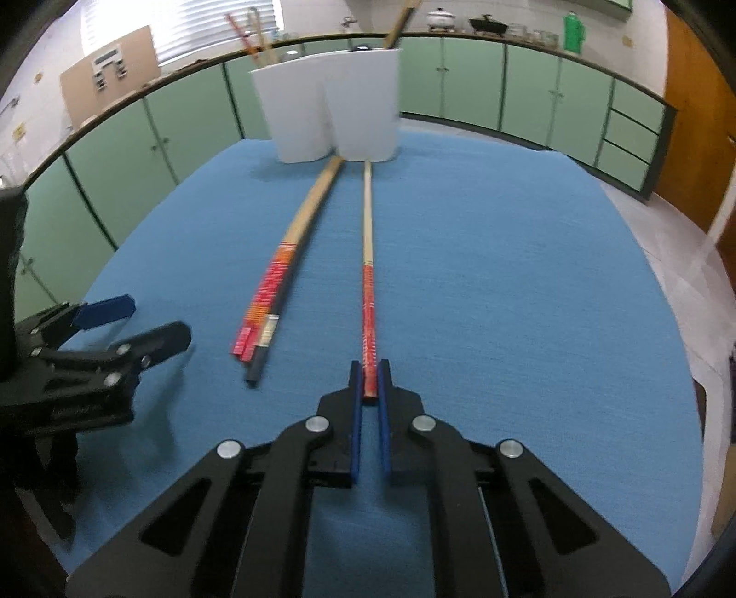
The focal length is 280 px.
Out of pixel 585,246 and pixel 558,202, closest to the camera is pixel 585,246.
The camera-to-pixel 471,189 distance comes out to 22.5 cm.
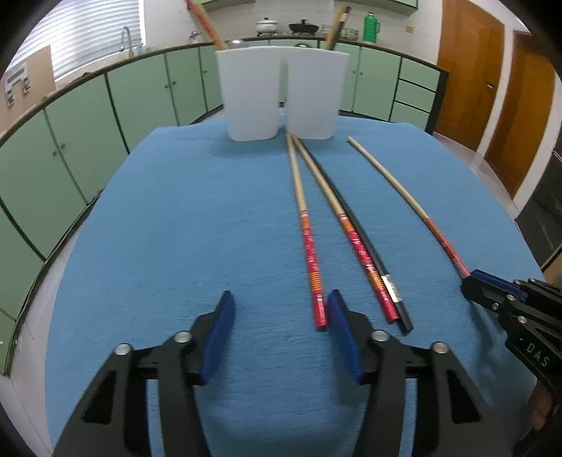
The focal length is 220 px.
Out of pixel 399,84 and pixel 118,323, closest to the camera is pixel 118,323.
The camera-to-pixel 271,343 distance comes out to 10.8 cm.
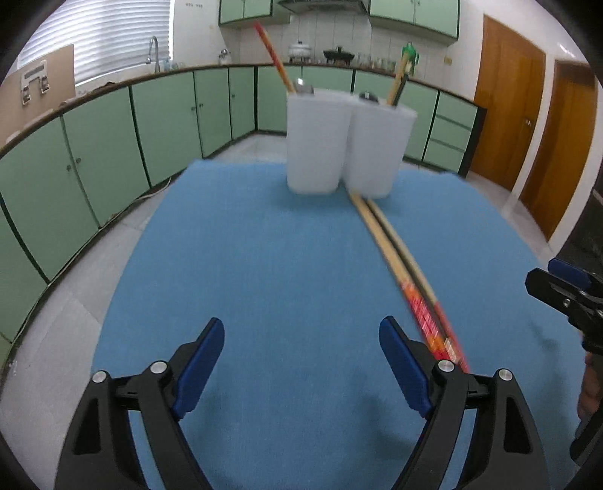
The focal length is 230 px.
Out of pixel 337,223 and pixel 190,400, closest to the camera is pixel 190,400.
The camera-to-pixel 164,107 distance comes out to 100.8 cm.
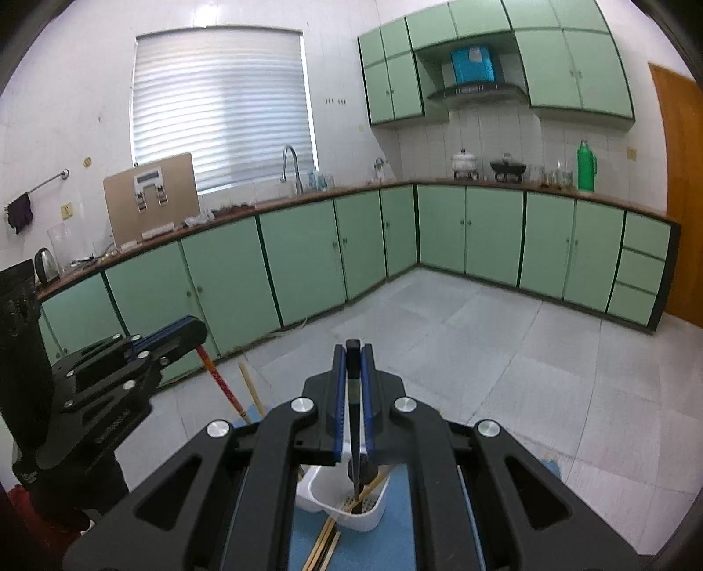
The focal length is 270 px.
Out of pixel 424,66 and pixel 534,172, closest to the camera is pixel 534,172.
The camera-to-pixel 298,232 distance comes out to 151.3 cm.
